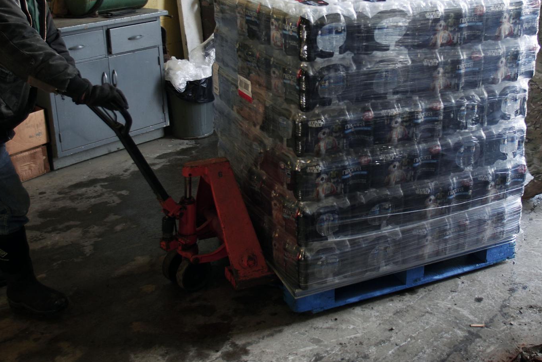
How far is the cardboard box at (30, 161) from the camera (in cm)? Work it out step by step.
Edges: (15, 168), (48, 158)
Real span ≈ 28.0 cm
Span in the image = √((48 − 15)² + (168 − 158)²) = 34 px
Focal length ≈ 710 px
Depth = focal length × real span / span in the image = 710 × 28.0 / 34 = 584.7 cm
